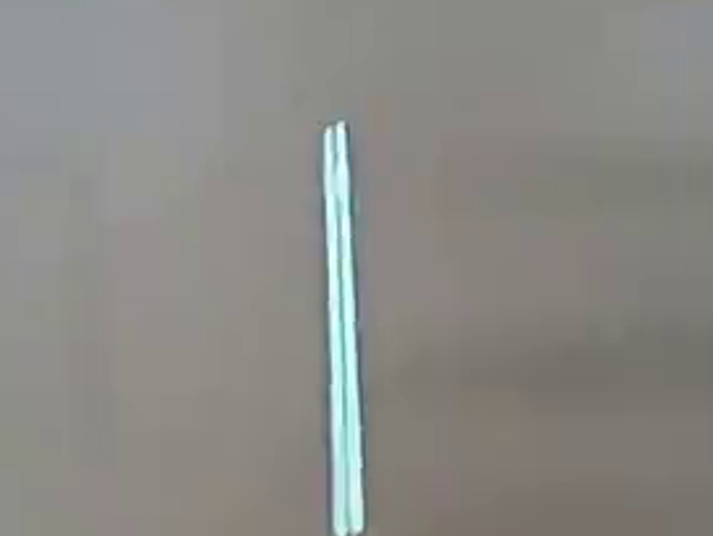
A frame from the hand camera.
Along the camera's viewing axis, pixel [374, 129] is 539 mm out.
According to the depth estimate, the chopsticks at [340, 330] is 553 mm from the camera.
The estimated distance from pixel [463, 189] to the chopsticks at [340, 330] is 100 mm.
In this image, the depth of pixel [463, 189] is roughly 544 mm.
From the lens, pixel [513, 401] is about 561 mm away.
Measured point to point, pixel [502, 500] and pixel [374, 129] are 219 mm apart.
